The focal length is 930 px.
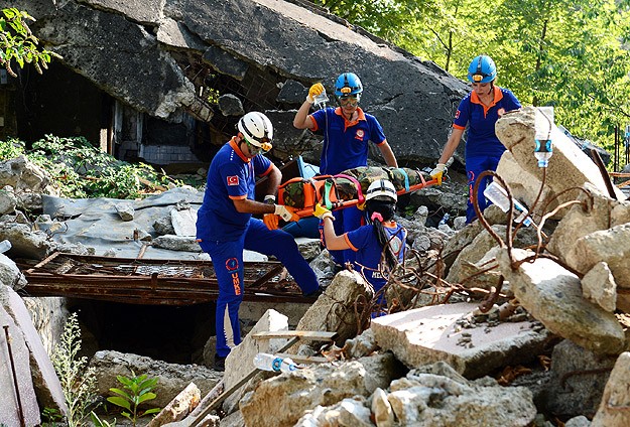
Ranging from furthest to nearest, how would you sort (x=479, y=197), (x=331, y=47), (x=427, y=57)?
(x=427, y=57), (x=331, y=47), (x=479, y=197)

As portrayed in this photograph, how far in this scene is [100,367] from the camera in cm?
649

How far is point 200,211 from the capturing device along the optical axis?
673 centimetres

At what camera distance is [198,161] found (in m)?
15.0

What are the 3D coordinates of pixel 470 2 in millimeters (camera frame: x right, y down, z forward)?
(3343, -4547, 19984)

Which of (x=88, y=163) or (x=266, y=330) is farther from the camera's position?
(x=88, y=163)

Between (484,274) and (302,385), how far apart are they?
4.28 ft

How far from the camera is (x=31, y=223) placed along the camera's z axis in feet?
30.6

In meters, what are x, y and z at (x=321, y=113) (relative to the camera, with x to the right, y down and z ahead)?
(0.05, -0.84, 7.79)

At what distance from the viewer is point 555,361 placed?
11.3 feet

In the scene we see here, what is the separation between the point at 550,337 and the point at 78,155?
30.9ft

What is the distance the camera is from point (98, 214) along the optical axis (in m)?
9.73

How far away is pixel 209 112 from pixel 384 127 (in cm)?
257

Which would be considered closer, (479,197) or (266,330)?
(266,330)

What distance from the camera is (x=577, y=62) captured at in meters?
16.0

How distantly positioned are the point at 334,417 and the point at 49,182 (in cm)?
816

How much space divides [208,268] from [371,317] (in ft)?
11.8

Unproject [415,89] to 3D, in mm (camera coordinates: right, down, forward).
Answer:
(1260, -1556, 11602)

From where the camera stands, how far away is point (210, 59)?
1203 cm

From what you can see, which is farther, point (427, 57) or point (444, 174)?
point (427, 57)

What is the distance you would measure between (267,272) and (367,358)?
4287 millimetres

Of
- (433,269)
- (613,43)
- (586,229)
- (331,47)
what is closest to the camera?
(586,229)

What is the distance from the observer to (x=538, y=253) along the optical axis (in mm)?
3414
